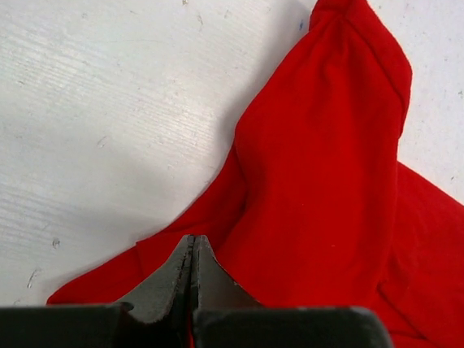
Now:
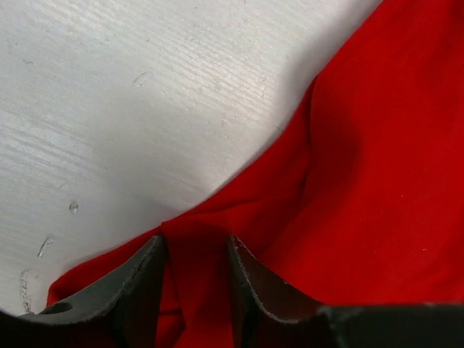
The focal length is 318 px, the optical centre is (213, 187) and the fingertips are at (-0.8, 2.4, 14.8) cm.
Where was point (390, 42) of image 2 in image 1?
[282, 99]
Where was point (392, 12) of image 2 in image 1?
[281, 79]
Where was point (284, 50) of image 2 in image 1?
[208, 110]
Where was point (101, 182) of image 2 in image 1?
[77, 220]
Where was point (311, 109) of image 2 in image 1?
[236, 151]
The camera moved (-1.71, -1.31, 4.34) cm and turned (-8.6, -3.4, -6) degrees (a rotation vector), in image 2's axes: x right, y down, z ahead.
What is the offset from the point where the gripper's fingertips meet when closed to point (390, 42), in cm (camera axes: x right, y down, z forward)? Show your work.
Same point in image 1: (282, 99)
Lens distortion: small
Corrected for the turn = (282, 99) rotated by (8.6, 3.4, 6) degrees = (319, 53)
Disparity in x = 319 - 390 = -71 px
Pixels from centre = 319 - 213 = 106 px
Depth = (focal length * move right - pixels from centre * move ahead) / disparity = (318 * (-1.71) - 106 * 4.34) / (-71) = (-543.78 - 460.04) / (-71) = -1003.82 / (-71) = 14.1 cm
Right of the camera ≈ 8.0 cm
Down from the camera ≈ -6.5 cm
From the fingertips = (right, down, depth) - fingertips = (8.0, -6.5, 14.1) - (-0.8, 2.4, 14.8) = (8.8, -8.9, -0.7) cm
Between the fingers? no
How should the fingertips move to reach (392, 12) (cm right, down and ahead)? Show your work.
Same point in image 1: (281, 79)
Lens distortion: small
Corrected for the turn = (281, 79) rotated by (8.6, 3.4, 6) degrees = (321, 30)
Disparity in x = 321 - 392 = -71 px
Pixels from centre = 321 - 213 = 108 px
Depth = (focal length * move right - pixels from centre * move ahead) / disparity = (318 * (-1.71) - 108 * 4.34) / (-71) = (-543.78 - 468.72) / (-71) = -1012.5 / (-71) = 14.3 cm
Right of the camera = (x - centre x) * depth / focal length = (392 - 213) * 14.3 / 318 = 8.0 cm
Down from the camera = (y - centre y) * depth / focal length = (12 - 187) * 14.3 / 318 = -7.9 cm
From the fingertips = (right, down, depth) - fingertips = (8.0, -7.9, 14.3) - (-0.8, 2.4, 14.8) = (8.8, -10.3, -0.5) cm
Between the fingers? no
